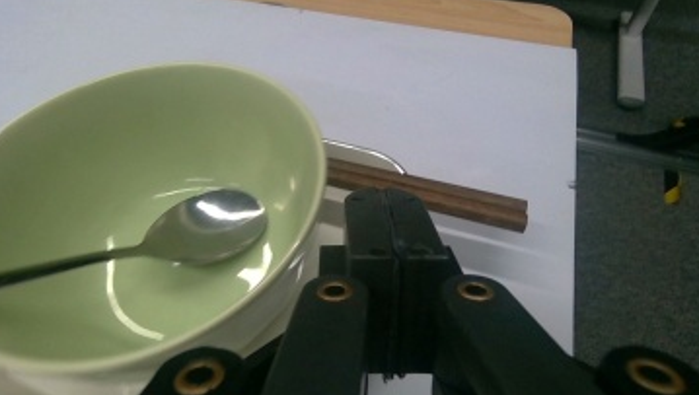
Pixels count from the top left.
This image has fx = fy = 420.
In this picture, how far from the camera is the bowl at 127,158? 178 mm
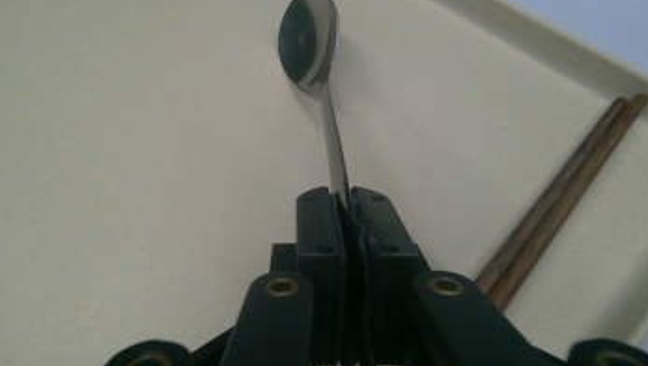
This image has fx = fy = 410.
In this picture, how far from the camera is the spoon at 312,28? 166 mm
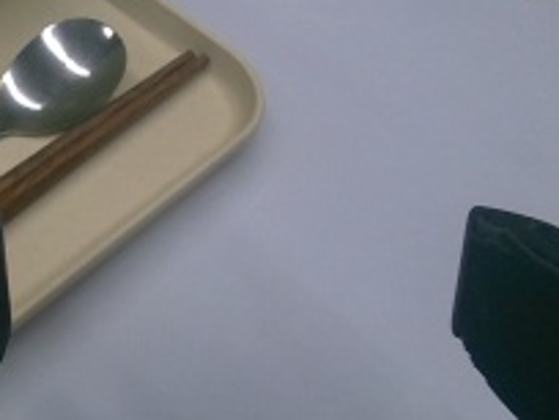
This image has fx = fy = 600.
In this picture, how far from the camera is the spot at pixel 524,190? 259 mm
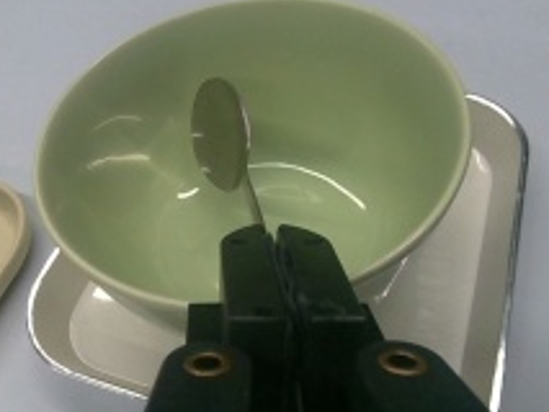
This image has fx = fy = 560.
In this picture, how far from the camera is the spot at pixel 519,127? 212 mm
